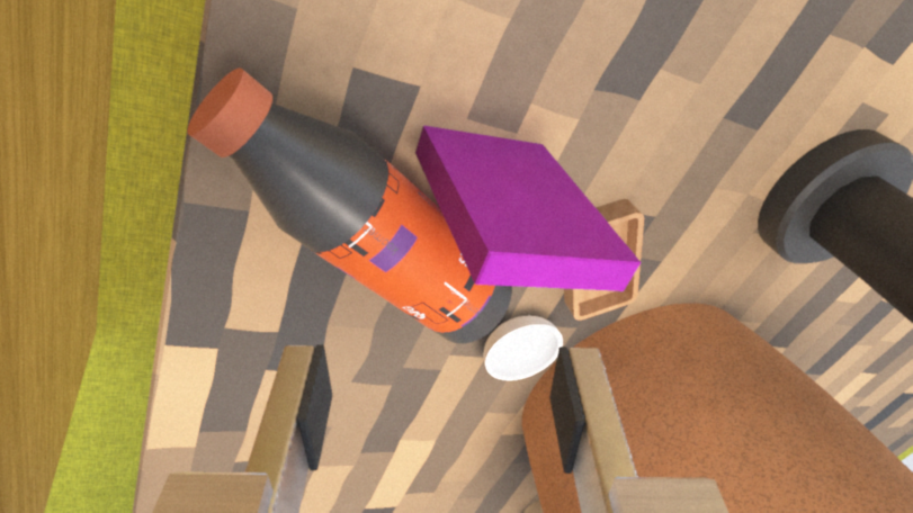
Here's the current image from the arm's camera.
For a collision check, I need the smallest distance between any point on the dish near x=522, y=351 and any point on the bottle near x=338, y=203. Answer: 52 mm.
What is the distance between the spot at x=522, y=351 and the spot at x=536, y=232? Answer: 188 mm.
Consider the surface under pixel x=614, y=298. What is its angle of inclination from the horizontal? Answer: 87 deg.
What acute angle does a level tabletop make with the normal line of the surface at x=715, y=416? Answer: 4 deg.
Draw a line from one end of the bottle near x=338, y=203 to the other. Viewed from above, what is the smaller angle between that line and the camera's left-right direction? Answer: 53 deg.
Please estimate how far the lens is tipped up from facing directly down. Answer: 44 deg.
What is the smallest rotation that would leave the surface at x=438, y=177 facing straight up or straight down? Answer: 90 deg.
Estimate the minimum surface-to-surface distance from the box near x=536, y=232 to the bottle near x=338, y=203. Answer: 6 mm.
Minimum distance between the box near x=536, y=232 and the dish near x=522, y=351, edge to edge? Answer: 102 mm.
